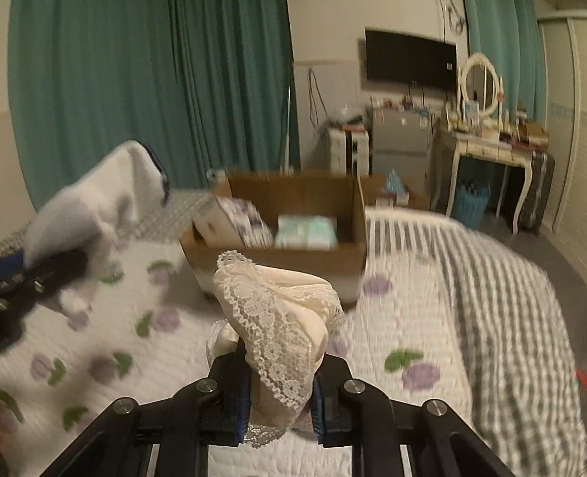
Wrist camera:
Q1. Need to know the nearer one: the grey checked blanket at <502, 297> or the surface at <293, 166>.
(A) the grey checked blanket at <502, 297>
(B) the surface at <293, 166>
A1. A

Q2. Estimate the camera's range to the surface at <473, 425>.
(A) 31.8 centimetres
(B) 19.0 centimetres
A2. B

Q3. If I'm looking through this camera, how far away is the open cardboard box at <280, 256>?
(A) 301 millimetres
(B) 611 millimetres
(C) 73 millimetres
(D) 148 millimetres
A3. A

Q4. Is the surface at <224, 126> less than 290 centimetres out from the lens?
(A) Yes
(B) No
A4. A

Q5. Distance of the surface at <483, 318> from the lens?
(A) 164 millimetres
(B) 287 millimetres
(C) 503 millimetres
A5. B

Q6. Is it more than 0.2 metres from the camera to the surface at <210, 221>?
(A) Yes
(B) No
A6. A

